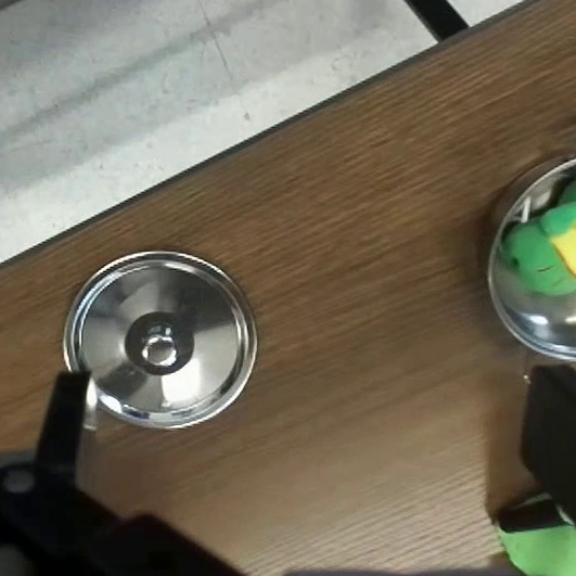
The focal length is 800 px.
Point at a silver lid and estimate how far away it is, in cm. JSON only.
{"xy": [162, 329], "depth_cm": 40.8}
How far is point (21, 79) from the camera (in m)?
1.048
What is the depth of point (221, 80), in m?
1.050
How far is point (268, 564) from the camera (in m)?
0.455
